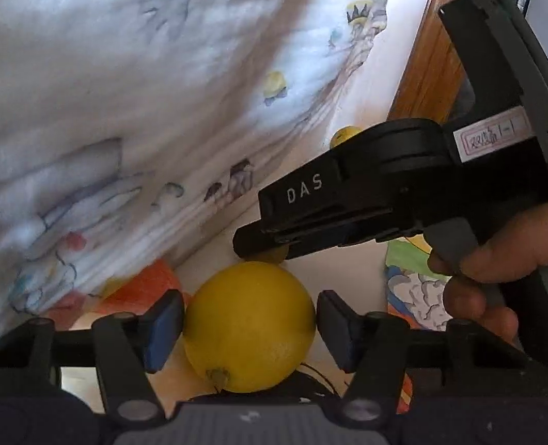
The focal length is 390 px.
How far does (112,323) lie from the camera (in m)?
0.092

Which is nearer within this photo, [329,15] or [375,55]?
[329,15]

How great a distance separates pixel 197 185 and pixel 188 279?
6.8cm

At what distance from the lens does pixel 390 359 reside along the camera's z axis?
0.080 metres

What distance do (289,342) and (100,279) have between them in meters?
0.067

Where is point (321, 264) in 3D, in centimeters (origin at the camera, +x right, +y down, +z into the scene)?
(3.4, 3.0, 27.0)

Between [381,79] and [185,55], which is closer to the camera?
[185,55]

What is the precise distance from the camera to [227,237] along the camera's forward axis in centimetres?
24.7

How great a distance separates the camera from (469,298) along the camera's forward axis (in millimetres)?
142

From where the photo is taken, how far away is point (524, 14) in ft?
1.645

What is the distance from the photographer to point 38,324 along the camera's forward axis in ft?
0.264

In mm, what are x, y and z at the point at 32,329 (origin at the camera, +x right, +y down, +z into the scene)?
(-58, 27, 78)

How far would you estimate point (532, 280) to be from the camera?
0.409 feet

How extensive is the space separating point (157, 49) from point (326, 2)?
0.503 ft

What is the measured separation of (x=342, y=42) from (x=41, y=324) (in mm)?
214

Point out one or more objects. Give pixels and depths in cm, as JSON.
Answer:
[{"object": "yellow lemon", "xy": [250, 326], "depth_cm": 12.6}]

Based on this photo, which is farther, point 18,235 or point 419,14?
point 419,14

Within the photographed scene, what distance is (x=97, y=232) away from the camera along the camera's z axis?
0.296 ft
